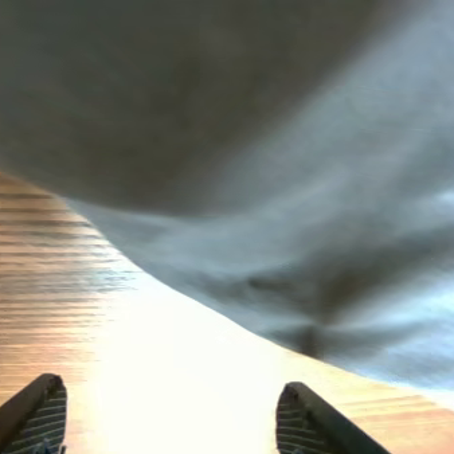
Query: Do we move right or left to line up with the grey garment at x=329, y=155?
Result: right
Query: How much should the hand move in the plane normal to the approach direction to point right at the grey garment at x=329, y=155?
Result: 2.9 centimeters right, 5.2 centimeters up
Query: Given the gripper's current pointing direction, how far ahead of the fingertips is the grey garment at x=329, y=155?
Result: 0.8 centimeters
